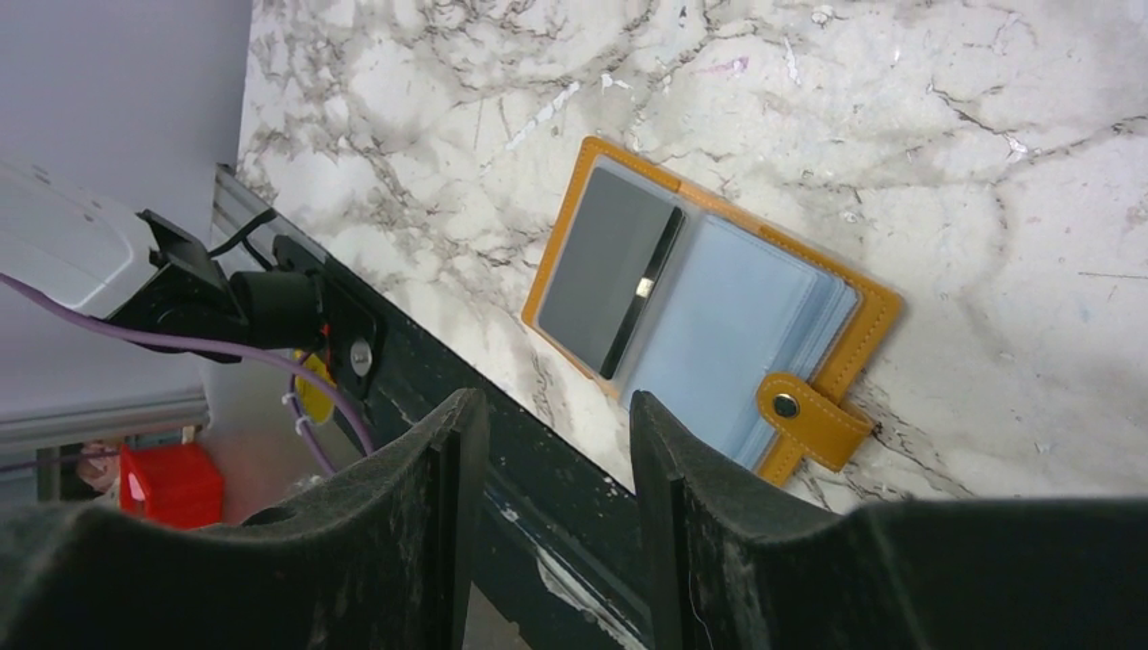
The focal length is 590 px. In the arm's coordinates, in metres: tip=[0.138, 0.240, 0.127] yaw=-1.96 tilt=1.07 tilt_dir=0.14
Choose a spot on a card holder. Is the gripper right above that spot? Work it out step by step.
Card holder: at (695, 310)
Where the gripper would land: (745, 375)
Offset right in the image ≈ -0.021 m
Offset up in the image ≈ 0.025 m
Image right, in the arm's axes = (cos(yaw), sin(yaw)) = (cos(-1.96), sin(-1.96)) = (-0.379, -0.925)
Image up, in the arm's axes = (-sin(yaw), cos(yaw)) = (0.925, -0.379)
Move = offset right × image right + offset up × image up = -0.021 × (-0.379, -0.925) + 0.025 × (0.925, -0.379) = (0.031, 0.010) m
New position = tip + move = (0.138, 0.240) + (0.031, 0.010) = (0.169, 0.250) m
Length of the move = √(0.031² + 0.010²) = 0.033 m
Lined up (within 0.02 m)? 0.033 ≥ 0.02, so no
